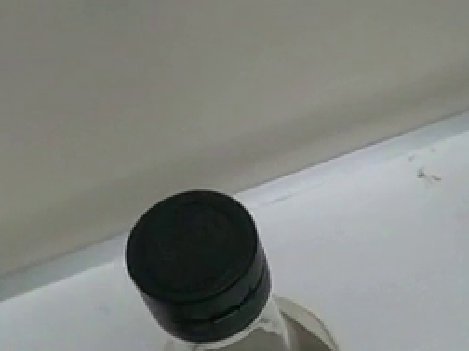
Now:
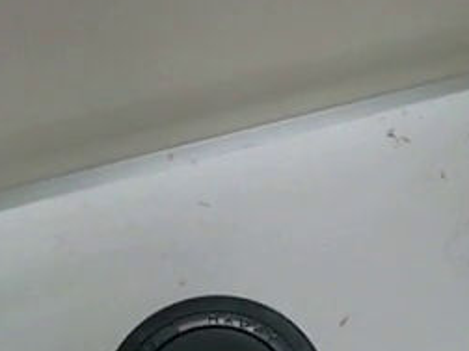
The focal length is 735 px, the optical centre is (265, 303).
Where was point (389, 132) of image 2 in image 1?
[420, 172]
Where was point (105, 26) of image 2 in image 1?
[126, 104]
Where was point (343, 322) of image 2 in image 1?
out of view
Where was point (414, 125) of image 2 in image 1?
[443, 162]
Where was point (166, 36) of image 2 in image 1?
[187, 105]
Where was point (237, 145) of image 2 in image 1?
[267, 199]
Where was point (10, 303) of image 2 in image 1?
out of view
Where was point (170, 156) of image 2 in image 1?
hidden
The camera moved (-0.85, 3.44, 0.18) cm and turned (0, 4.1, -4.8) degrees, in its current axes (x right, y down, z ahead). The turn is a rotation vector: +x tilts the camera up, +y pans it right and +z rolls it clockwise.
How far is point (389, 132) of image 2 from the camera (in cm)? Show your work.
Same point in image 1: (420, 172)
Lens distortion: small
Without the rotation = (420, 172) rotated by (0, -4.1, 4.8) degrees = (376, 185)
Parallax in y = 185 − 132 = 53 px
Pixels from centre = 185 − 303 = -118 px
Depth = (focal length × move down − pixels from centre × move ahead) ÷ parallax = (735 × 3.44 − (-118) × 0.18) ÷ 53 = (2528.4 − (-21.24)) ÷ 53 = 2549.64 ÷ 53 = 48.1 cm
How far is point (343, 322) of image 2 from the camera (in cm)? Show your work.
Same point in image 1: out of view, so can't triangulate
Depth ≈ 41.2 cm
